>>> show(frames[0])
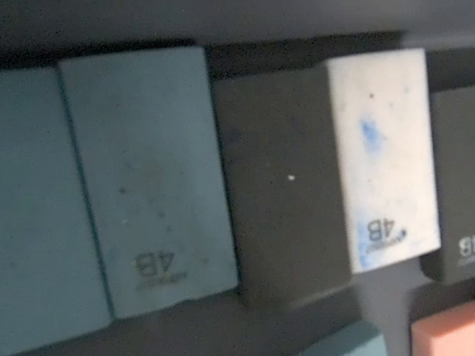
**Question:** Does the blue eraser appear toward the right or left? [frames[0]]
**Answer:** Left.

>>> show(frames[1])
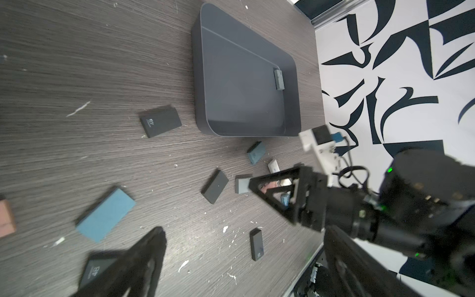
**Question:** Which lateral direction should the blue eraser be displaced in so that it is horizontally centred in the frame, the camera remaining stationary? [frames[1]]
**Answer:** Right.

